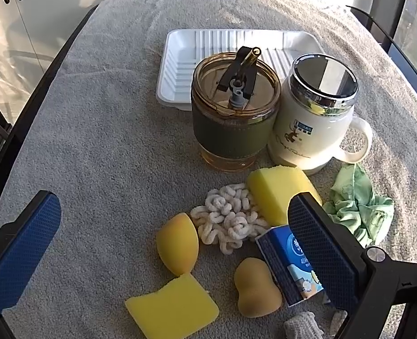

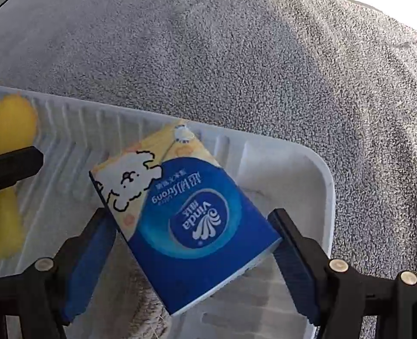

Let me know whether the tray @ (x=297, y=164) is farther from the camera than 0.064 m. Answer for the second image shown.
Yep.
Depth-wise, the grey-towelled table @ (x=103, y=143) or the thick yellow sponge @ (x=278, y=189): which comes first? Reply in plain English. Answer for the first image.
The nearer to the camera, of the grey-towelled table @ (x=103, y=143) and the thick yellow sponge @ (x=278, y=189), is the thick yellow sponge.
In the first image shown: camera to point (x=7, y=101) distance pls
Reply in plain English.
Judging by eye, point (x=7, y=101) is 1.042 m from the camera.
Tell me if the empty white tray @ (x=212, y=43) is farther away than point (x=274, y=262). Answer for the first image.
Yep.
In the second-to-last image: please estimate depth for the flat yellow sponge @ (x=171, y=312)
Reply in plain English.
Judging by eye, the flat yellow sponge @ (x=171, y=312) is 0.215 m from the camera.
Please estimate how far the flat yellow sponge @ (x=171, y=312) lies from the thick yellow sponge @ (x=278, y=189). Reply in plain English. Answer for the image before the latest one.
The segment joining the flat yellow sponge @ (x=171, y=312) and the thick yellow sponge @ (x=278, y=189) has a length of 0.147 m.
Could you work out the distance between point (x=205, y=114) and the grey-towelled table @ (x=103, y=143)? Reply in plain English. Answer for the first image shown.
The vector from point (x=205, y=114) to the grey-towelled table @ (x=103, y=143) has a length of 0.161 m.
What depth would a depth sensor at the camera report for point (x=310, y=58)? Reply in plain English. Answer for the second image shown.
The estimated depth of point (x=310, y=58) from the camera is 0.207 m.
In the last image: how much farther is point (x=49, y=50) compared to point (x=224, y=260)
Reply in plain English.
Compared with point (x=224, y=260), point (x=49, y=50) is farther from the lens by 0.122 m.
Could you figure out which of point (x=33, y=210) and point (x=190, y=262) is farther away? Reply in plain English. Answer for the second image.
Checking point (x=33, y=210) against point (x=190, y=262), the farther from the camera turns out to be point (x=33, y=210).
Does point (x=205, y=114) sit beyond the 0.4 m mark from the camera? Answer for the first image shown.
Nope.
